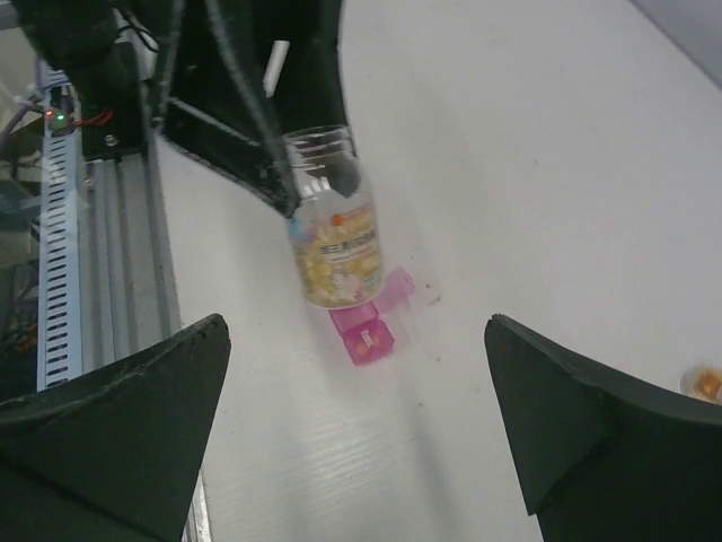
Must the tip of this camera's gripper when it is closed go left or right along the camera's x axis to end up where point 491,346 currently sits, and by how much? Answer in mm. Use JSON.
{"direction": "right", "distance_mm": 44}

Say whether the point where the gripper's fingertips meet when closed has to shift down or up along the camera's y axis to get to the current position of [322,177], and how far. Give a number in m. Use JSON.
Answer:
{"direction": "up", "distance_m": 0.065}

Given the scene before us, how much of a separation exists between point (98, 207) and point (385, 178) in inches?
12.13

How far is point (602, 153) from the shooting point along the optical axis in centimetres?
51.1

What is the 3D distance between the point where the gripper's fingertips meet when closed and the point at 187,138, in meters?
0.141

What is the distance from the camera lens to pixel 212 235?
447 millimetres

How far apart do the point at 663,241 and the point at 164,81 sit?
48.1cm

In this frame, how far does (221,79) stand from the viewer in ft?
0.672

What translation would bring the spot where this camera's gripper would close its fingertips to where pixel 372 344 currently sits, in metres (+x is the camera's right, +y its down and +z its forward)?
(0.010, 0.042, 0.223)

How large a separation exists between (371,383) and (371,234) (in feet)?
0.612

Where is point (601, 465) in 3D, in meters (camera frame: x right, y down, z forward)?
(0.044, 0.035, 0.080)

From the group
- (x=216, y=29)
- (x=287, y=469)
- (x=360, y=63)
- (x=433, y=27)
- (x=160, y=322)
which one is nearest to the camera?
(x=216, y=29)

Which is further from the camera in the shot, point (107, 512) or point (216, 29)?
point (216, 29)

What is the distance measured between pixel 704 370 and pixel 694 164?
25.8 centimetres

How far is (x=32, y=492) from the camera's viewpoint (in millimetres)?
62

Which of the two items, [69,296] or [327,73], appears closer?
[327,73]

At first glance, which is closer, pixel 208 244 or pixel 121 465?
pixel 121 465

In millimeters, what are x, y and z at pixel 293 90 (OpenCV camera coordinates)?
(-39, -104, 247)

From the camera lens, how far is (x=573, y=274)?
1.420 ft

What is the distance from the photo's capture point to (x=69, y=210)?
1.515 feet

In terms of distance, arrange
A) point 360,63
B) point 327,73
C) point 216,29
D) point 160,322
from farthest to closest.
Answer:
1. point 360,63
2. point 160,322
3. point 327,73
4. point 216,29

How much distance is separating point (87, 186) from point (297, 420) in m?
0.347

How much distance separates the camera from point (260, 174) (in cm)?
21.6

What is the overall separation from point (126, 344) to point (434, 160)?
14.48 inches

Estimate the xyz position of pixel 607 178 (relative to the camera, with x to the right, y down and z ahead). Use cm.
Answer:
(27.7, -10.7, 49.2)

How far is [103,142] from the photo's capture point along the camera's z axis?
497 mm

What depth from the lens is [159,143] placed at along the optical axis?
50.4cm
